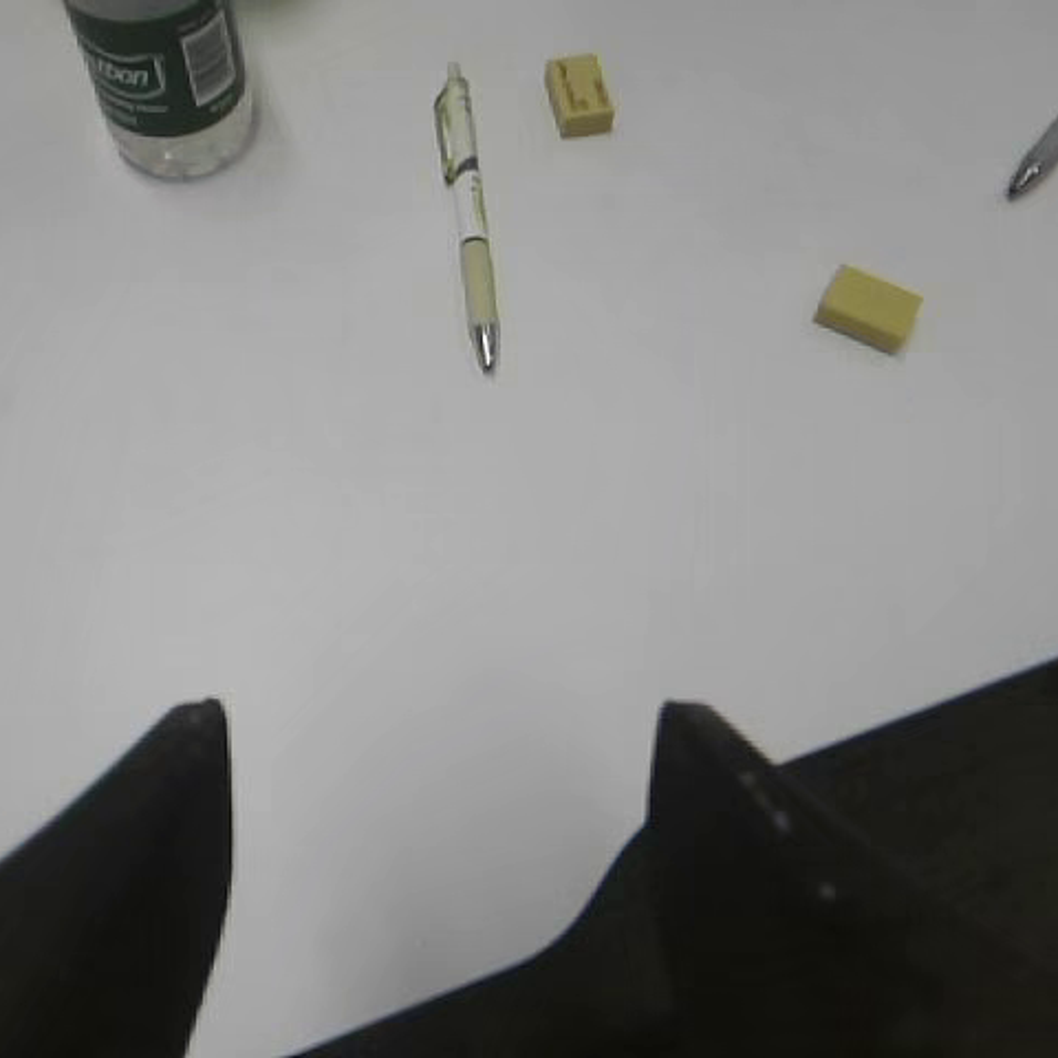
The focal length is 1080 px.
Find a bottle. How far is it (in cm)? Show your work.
Position in the image: (164, 60)
Edge pixels: (98, 97), (243, 60)
Span in the image = √((243 − 98)² + (97 − 60)²) = 150 px
Actual span ≈ 5.5 cm
Depth = focal length × actual span / span in the image = 1080 × 5.5 / 150 = 39.6 cm
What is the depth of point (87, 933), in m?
0.075
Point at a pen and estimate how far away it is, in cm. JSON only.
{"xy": [452, 104], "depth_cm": 44.0}
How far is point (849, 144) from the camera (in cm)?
44.0
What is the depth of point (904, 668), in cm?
34.4
